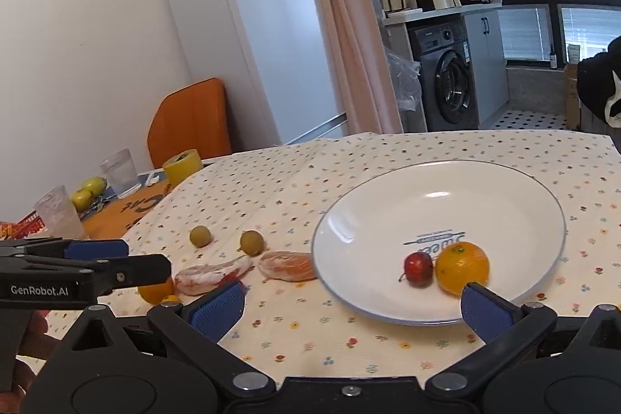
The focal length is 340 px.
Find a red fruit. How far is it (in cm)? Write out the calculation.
Location: (418, 264)
Edges: (416, 287), (419, 251)
Span in the image = √((419 − 416)² + (287 − 251)²) = 36 px
True span ≈ 2.7 cm
Distance = focal length × true span ÷ span in the image = 340 × 2.7 ÷ 36 = 25.5 cm
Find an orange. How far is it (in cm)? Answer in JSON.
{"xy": [460, 264], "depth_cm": 21.7}
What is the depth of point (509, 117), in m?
2.36
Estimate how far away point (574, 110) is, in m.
1.91
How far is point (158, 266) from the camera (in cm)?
19.5
